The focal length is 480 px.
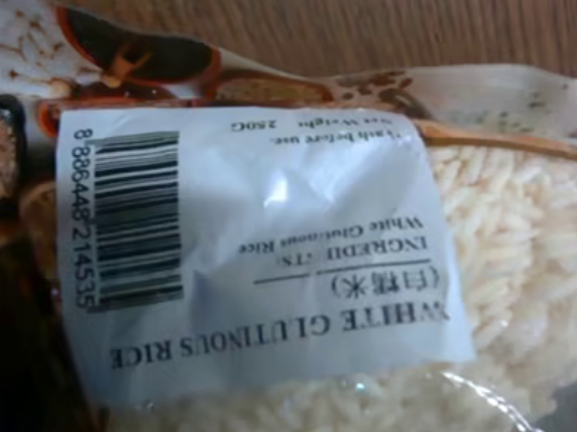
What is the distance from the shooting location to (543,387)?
0.07 meters

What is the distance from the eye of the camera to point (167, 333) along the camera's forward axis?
60 mm

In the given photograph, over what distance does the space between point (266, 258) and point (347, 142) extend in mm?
20

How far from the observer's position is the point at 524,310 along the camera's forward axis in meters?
0.06

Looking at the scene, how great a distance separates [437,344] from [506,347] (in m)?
0.01

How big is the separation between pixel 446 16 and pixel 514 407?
0.07 m

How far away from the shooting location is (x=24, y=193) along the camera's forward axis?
0.07m

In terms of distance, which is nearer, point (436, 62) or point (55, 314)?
point (55, 314)

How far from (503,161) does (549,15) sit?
0.05 m

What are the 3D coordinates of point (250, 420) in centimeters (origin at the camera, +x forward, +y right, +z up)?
(6.1, -0.5, -2.6)

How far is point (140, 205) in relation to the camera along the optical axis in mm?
64

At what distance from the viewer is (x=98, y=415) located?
0.06m

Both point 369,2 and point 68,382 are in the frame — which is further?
point 369,2

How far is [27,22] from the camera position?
76mm

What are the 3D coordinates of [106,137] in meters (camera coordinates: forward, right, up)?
(0.069, -0.026, 0.011)

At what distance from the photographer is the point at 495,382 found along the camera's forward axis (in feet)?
0.21

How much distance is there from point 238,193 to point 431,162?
0.03 metres

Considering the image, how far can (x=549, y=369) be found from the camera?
6.5 centimetres

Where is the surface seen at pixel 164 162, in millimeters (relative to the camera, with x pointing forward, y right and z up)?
(66, -17, 7)

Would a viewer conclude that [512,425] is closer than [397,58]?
Yes

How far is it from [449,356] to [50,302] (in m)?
0.05
